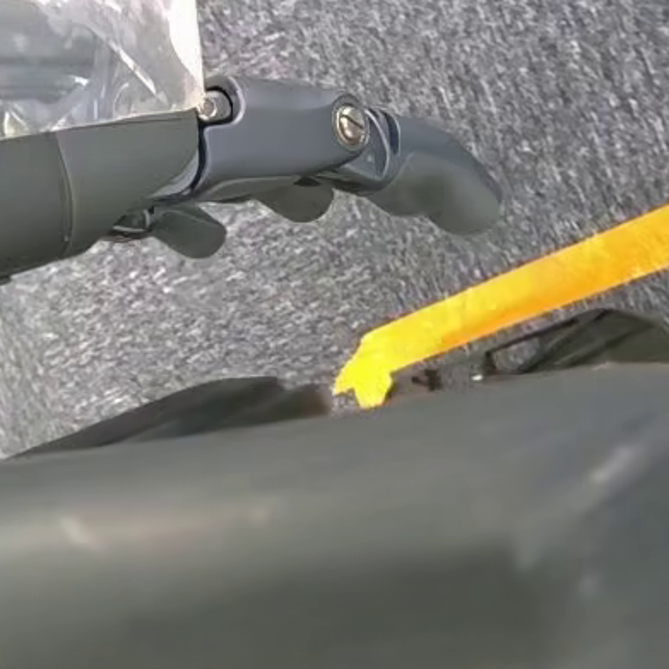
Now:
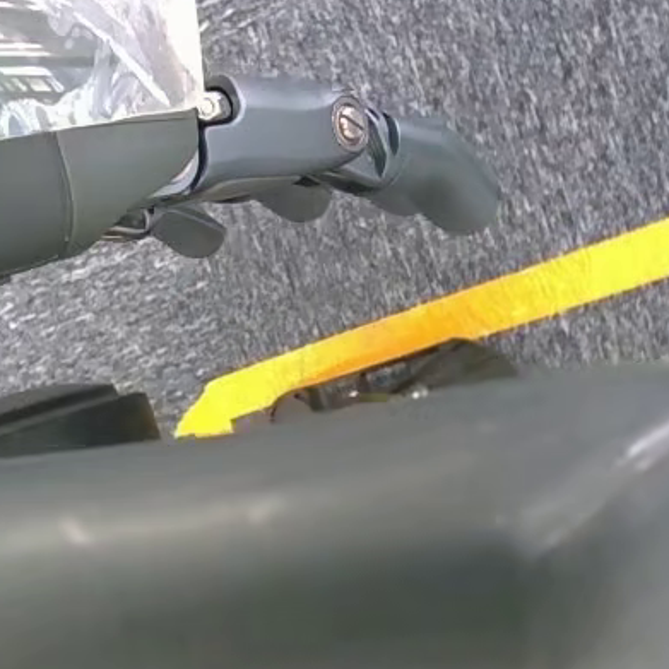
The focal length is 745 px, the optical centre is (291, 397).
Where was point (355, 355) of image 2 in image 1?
[522, 297]
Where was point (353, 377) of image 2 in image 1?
[526, 323]
